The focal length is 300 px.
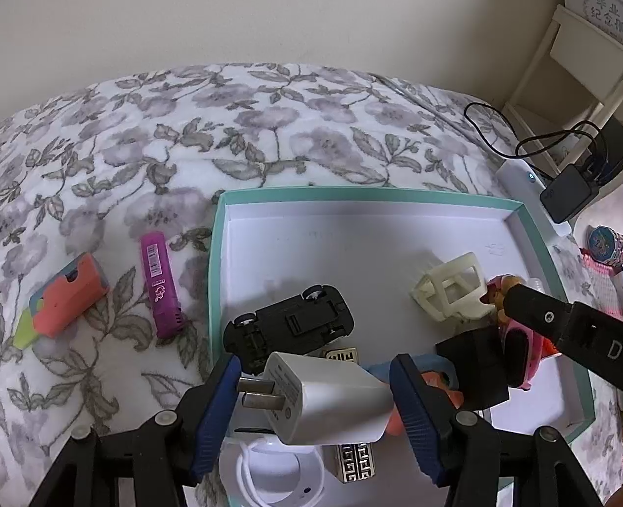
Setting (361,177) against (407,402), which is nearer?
(407,402)

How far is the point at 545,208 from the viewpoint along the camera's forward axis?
10.62 inches

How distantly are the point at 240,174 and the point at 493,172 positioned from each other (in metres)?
0.302

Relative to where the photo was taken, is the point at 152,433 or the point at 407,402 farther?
the point at 407,402

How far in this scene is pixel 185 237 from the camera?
0.218m

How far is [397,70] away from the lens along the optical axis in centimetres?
44.6

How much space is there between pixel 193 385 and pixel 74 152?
0.302 meters

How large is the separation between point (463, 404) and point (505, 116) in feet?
1.935

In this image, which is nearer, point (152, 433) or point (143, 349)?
point (152, 433)

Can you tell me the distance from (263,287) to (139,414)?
121mm

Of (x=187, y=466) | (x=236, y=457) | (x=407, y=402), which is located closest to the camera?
(x=187, y=466)

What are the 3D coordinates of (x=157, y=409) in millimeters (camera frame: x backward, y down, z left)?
(-153, 95, 97)

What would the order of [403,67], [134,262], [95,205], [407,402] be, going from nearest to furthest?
[407,402] < [134,262] < [95,205] < [403,67]

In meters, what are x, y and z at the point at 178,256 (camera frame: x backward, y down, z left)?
(-0.210, 0.001, 0.099)

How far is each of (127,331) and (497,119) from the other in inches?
23.44

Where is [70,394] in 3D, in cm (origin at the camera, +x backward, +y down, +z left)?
(-14.3, 9.2, 16.9)

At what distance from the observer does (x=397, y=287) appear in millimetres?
217

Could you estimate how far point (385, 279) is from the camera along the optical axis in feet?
0.718

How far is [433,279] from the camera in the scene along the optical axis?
0.188m

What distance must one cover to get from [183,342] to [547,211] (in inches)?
15.01

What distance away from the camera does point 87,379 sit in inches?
5.97

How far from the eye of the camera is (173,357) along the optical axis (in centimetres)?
17.2

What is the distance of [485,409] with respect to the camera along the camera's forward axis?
0.143 metres
